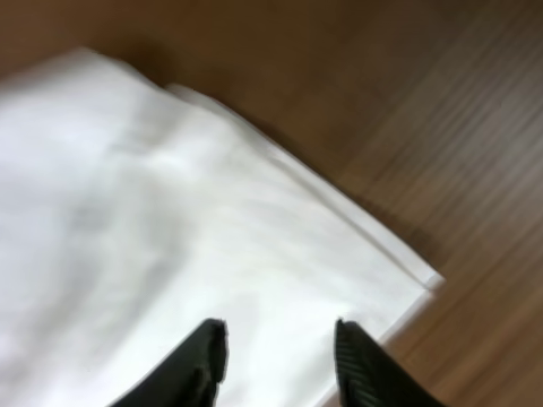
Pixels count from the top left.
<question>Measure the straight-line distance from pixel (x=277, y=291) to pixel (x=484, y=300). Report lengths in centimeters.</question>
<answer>10.2 cm</answer>
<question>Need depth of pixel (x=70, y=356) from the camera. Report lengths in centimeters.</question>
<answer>17.6 cm</answer>
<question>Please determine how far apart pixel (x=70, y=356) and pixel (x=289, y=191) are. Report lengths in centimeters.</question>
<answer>13.0 cm</answer>
